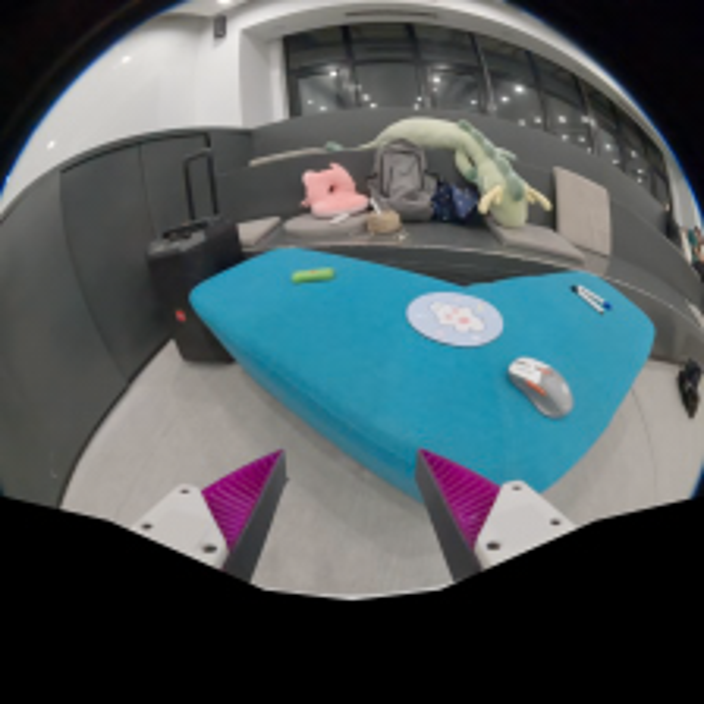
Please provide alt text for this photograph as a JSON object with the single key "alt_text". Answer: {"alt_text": "Fisheye view from a gripper with magenta-lined fingers facing a blue upholstered surface that holds a computer mouse, a round floral mat, a green object and a pen-like item, with a suitcase and plush toys behind."}
which one closer to camera, the white round disc at (457, 319) or the grey computer mouse at (542, 385)? Answer in a sentence. Answer: In the depth comparison of the white round disc at (457, 319) and the grey computer mouse at (542, 385), the closer one is the grey computer mouse.
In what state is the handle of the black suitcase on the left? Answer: The handle of the suitcase is extended upwards.
how far apart the white round disc at (457, 319) and the point at (256, 315)
Answer in a sentence. Answer: The 3D distance between the white round disc at (457, 319) and the point at (256, 315) comes to 43.8 centimeters.
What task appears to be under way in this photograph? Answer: An open gripper appears to be approaching a blue surface, possibly to pick up or move one of the items on it.
How far from the grey computer mouse at (542, 385) is the point at (347, 353)? Answer in a sentence. Answer: The actual distance between the point at (347, 353) and the grey computer mouse at (542, 385) is close to 32.2 centimeters.
